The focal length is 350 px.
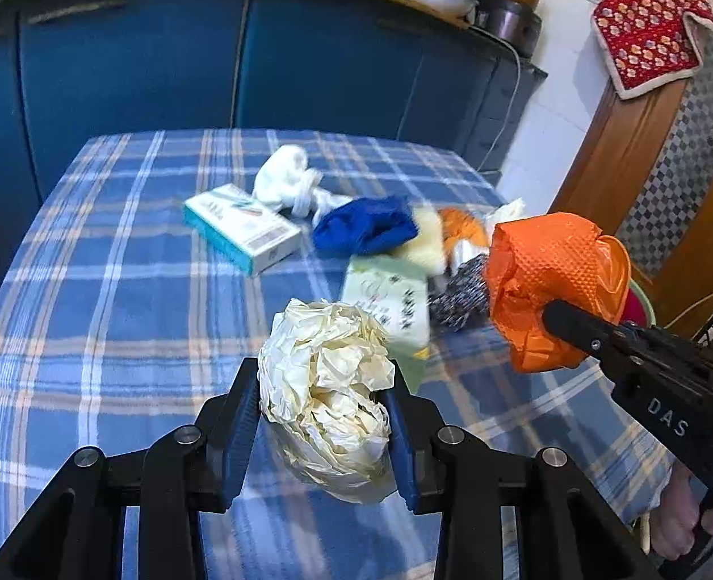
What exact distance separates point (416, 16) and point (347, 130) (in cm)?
33.9

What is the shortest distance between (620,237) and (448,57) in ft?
3.086

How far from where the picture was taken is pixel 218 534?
122mm

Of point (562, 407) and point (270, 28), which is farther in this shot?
point (270, 28)

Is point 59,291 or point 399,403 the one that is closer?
point 399,403

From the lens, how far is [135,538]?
0.330ft

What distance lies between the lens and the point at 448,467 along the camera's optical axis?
0.234 ft

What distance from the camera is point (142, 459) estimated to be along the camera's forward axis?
66 millimetres

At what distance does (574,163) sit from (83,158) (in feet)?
4.922

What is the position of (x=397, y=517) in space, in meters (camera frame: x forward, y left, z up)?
(0.149, -0.023, -0.114)

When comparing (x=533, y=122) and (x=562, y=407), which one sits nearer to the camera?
(x=562, y=407)

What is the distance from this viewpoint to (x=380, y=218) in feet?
0.807

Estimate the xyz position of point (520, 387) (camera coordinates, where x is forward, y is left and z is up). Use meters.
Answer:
(0.226, -0.119, -0.070)

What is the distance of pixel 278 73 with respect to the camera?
0.551m

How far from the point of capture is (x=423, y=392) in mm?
207

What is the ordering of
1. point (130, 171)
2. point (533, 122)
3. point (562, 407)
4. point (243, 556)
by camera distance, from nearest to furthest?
point (243, 556) < point (562, 407) < point (130, 171) < point (533, 122)

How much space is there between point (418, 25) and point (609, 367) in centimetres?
83.6

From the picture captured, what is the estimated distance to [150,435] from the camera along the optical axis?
14.3 cm

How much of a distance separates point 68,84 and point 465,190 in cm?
60.6

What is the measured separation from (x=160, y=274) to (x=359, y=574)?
221 millimetres

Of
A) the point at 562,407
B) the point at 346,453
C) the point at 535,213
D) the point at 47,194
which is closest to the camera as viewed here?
the point at 346,453

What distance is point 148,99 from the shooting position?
0.431 meters

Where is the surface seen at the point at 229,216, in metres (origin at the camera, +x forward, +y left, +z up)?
(0.251, 0.096, 0.056)
